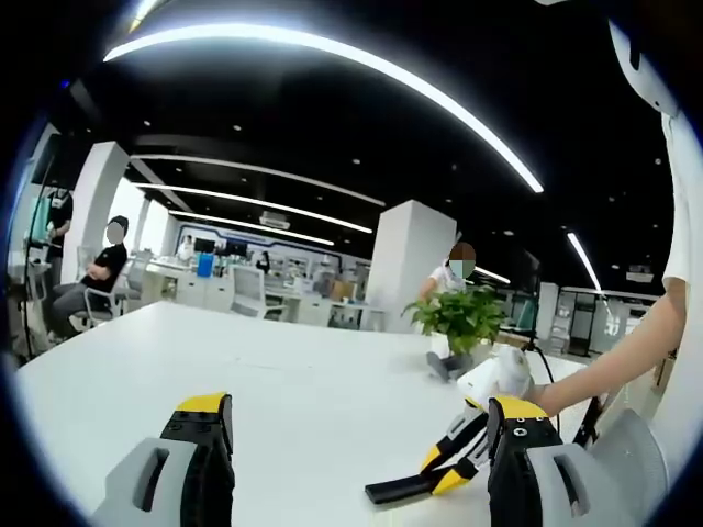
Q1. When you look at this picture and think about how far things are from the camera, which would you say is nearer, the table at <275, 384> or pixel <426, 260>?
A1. The nearer one is the table at <275, 384>.

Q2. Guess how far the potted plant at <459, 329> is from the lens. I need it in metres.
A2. It's about 0.75 metres away.

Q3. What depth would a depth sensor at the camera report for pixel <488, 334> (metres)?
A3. About 0.70 metres from the camera.

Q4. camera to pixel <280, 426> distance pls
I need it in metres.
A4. The depth is 0.31 metres.

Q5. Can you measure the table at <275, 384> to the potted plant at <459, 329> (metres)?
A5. 0.61 metres or so.

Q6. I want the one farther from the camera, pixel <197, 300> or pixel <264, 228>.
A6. Pixel <264, 228> is further away.

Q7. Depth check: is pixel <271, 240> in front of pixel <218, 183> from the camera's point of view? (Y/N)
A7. N

